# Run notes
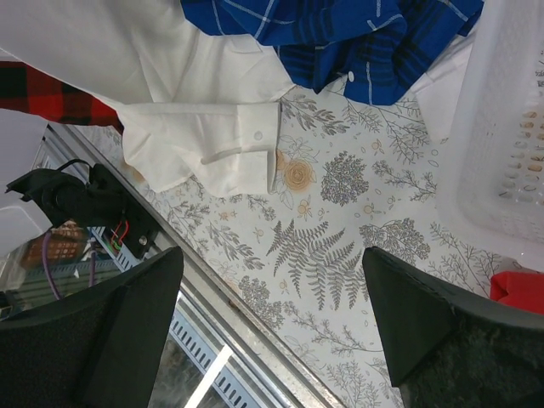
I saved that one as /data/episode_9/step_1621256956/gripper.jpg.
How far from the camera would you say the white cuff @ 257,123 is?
~0.439 m
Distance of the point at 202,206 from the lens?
~0.492 m
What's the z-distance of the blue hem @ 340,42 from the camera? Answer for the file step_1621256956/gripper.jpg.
~0.350 m
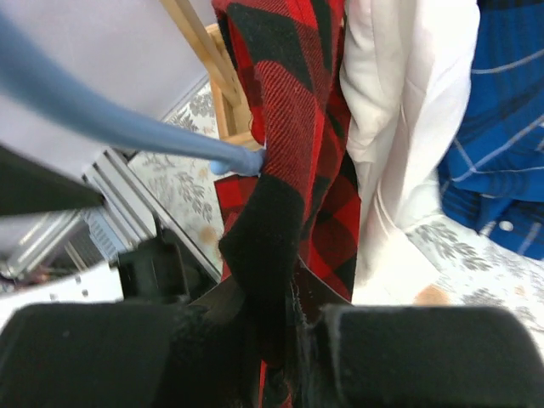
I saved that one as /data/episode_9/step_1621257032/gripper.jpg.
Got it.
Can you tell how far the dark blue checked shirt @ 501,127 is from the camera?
~0.317 m
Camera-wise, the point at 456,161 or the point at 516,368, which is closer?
the point at 516,368
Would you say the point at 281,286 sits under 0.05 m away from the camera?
no
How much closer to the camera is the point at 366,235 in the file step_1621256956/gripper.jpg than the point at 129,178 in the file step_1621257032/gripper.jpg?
0.208 m
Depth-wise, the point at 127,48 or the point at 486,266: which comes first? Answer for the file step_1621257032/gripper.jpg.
the point at 486,266
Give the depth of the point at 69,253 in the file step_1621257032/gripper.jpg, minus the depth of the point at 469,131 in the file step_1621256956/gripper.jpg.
0.357 m
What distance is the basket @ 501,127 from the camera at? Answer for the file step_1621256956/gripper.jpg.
~0.311 m
